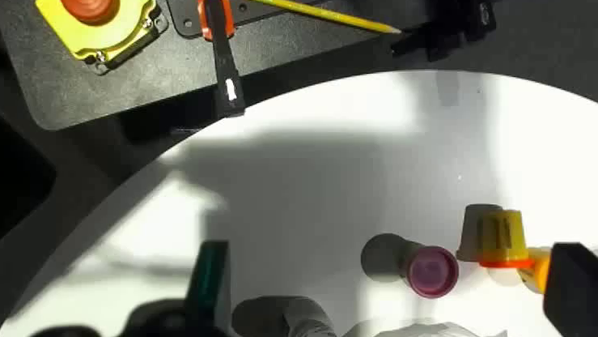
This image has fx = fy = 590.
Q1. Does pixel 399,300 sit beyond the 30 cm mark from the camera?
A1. yes

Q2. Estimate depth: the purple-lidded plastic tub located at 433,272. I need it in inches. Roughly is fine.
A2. 23 in

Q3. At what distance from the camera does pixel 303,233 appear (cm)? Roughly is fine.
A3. 61 cm

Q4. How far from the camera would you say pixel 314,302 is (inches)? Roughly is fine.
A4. 24 in

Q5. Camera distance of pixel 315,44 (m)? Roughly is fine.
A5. 0.57 m

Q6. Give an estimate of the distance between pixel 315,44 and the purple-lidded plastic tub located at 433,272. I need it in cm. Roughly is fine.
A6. 25 cm

